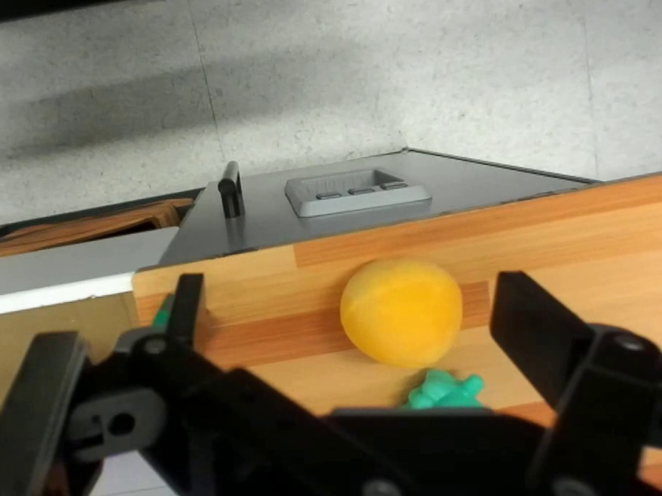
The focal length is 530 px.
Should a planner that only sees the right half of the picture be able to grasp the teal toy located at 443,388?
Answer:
yes
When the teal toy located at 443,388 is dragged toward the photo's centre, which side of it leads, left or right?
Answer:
left
